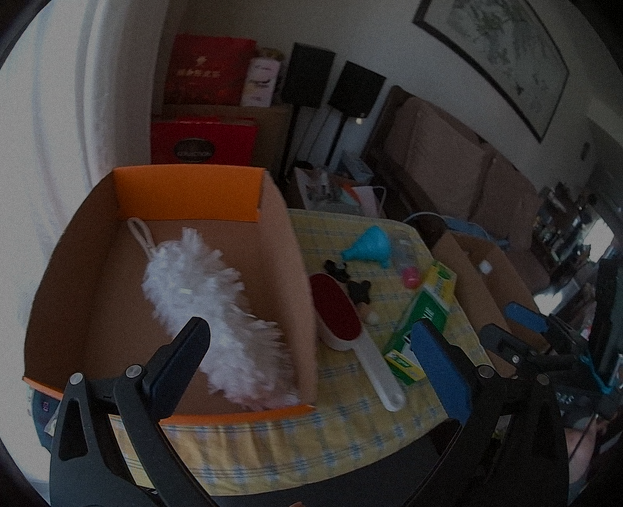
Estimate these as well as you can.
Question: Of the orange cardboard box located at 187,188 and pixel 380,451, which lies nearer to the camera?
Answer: Pixel 380,451.

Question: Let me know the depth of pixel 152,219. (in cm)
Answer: 31.6cm.

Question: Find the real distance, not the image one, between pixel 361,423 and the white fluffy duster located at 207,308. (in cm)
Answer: 20.0cm.

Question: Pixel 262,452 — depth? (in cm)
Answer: 16.4cm.

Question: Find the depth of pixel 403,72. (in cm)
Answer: 87.3cm.

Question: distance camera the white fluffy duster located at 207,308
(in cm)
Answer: 18.9cm.

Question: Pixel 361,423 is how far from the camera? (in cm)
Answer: 20.7cm.

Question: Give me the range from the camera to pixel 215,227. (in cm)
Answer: 34.6cm.

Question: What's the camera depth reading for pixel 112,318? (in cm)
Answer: 20.1cm.

